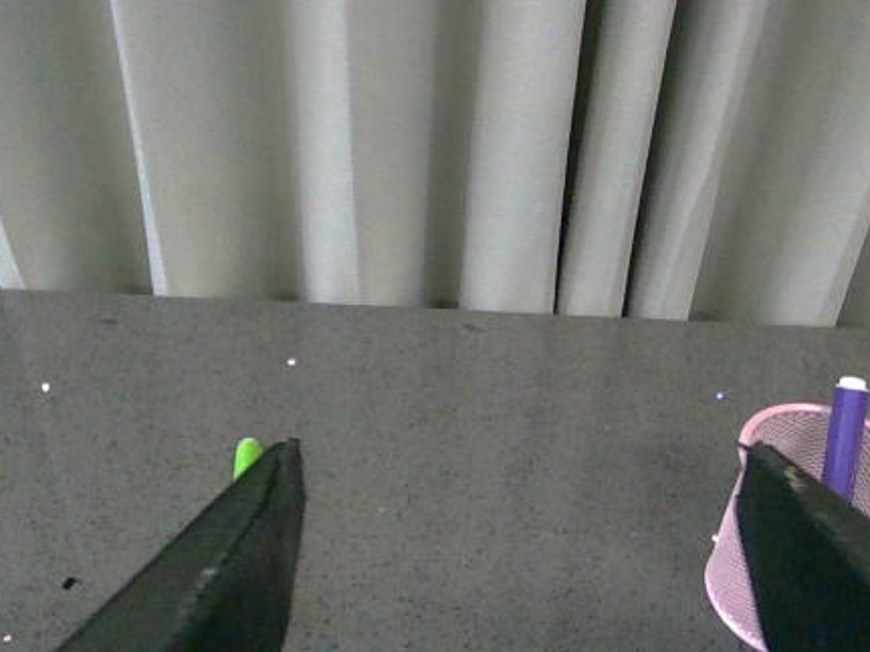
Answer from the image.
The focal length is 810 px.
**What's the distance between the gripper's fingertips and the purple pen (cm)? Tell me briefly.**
Approximately 34.8 cm.

